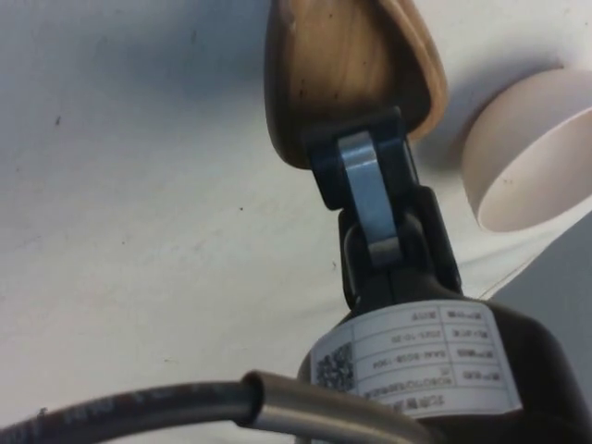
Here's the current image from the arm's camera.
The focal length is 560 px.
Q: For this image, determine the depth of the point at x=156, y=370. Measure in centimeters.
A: Maybe 47.6 centimeters.
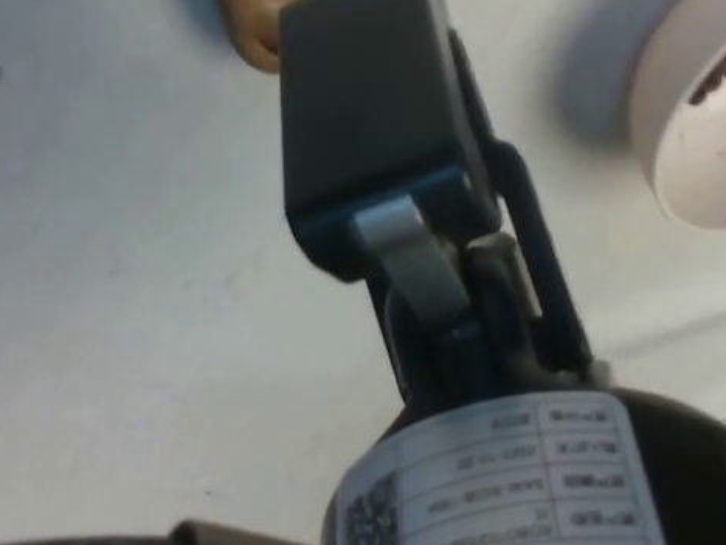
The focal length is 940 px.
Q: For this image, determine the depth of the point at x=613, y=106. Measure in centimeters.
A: Maybe 40.0 centimeters.
